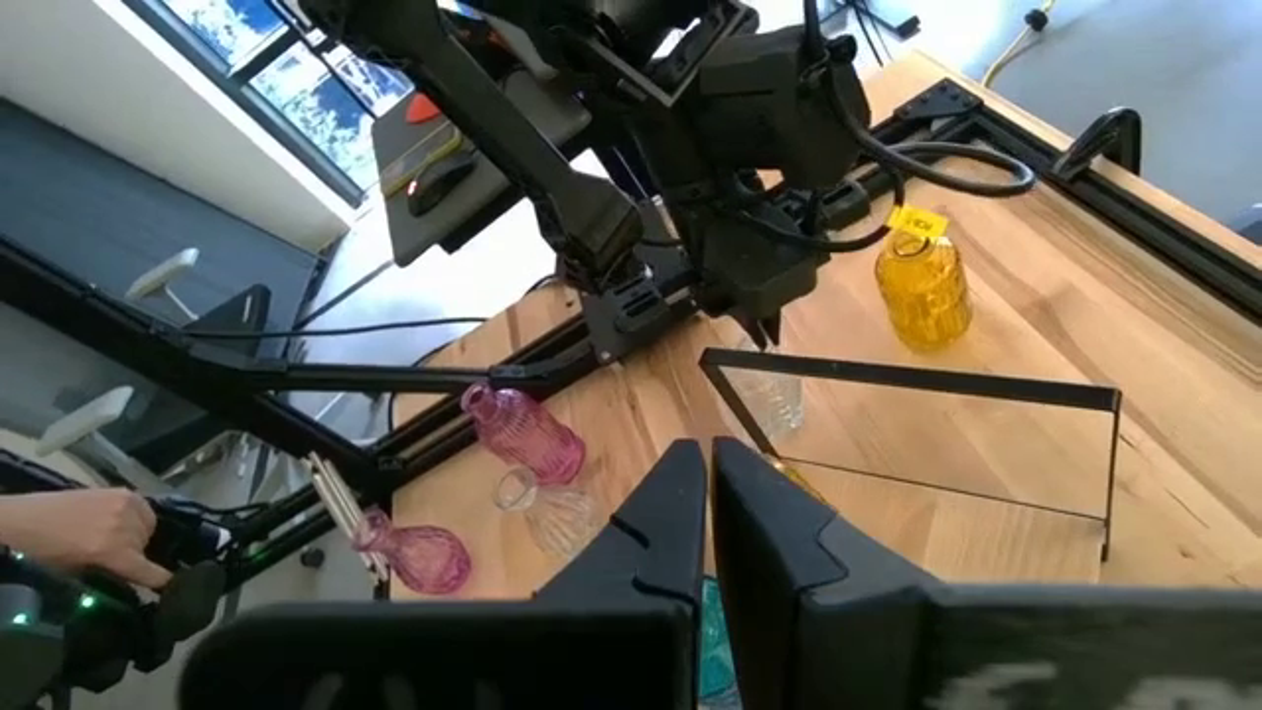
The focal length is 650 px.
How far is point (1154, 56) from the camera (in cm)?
165.6
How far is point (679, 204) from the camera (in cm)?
38.3
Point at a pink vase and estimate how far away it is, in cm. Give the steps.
Position in the image: (422, 551)
Opposite edges: (400, 576), (426, 525)
Apparent span = sqrt((426 - 400)^2 + (576 - 525)^2) = 57 px
True span ≈ 4.9 cm
Distance from the camera = focal length * true span / apparent span = 650 * 4.9 / 57 = 55.9 cm
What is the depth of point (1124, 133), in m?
0.507
